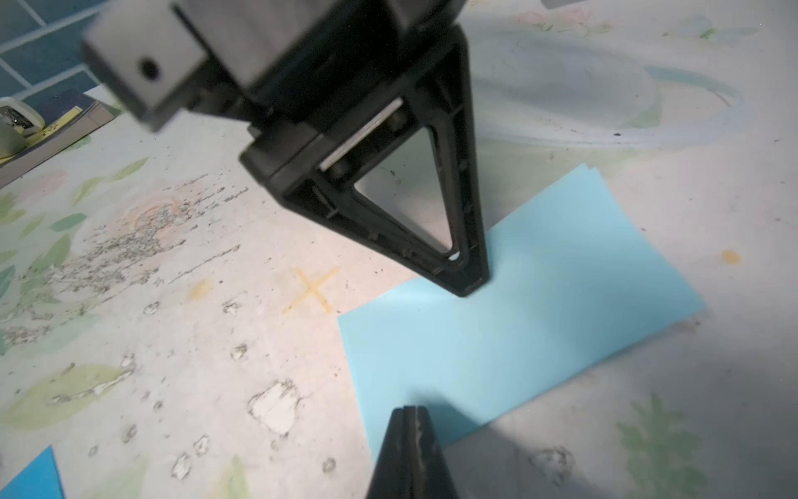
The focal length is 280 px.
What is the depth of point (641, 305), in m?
0.107
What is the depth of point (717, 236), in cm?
11.8
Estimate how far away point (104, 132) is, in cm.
26.8
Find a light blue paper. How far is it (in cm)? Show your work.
Position in the image: (539, 302)
Opposite edges: (355, 388), (644, 238)
Size in pixels = √((644 - 355)² + (388 - 238)²) = 326 px
Actual size ≈ 13.6 cm
Distance = focal length · actual size / size in pixels = 280 · 13.6 / 326 = 11.7 cm
